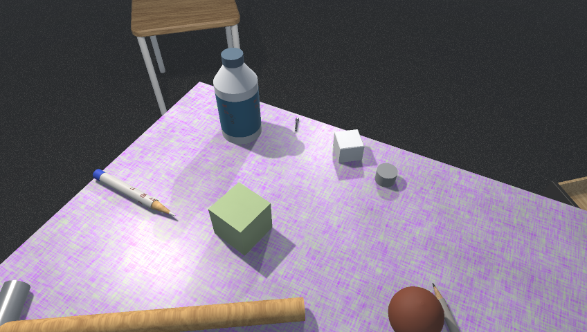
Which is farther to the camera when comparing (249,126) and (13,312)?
(249,126)

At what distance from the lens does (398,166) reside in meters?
0.601

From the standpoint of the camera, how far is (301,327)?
1.452 feet

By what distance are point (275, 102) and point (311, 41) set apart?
59.7 centimetres

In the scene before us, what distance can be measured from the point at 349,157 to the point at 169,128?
0.960ft

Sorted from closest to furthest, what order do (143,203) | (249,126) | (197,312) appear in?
1. (197,312)
2. (143,203)
3. (249,126)

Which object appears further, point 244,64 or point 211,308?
point 244,64

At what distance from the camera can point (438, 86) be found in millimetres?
2099

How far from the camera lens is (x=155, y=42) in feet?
6.707

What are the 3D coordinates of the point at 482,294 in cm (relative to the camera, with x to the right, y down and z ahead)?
(22.0, 14.9, 46.8)

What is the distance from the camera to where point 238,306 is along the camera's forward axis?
43.3cm

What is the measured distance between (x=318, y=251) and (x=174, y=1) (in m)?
1.588

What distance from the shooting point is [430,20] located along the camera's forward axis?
2555 millimetres

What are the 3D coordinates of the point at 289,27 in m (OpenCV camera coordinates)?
(-0.028, -0.860, 2.497)

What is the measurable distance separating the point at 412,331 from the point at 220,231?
24.8cm

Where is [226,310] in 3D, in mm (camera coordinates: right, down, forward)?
(-71, 154, 429)

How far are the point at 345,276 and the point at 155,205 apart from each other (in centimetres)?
26.4

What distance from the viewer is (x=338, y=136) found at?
0.598m

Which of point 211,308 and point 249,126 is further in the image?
point 249,126

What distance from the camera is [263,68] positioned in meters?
2.209

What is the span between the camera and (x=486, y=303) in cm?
46.1

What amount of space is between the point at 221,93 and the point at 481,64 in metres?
2.073

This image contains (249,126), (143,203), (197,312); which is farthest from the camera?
(249,126)
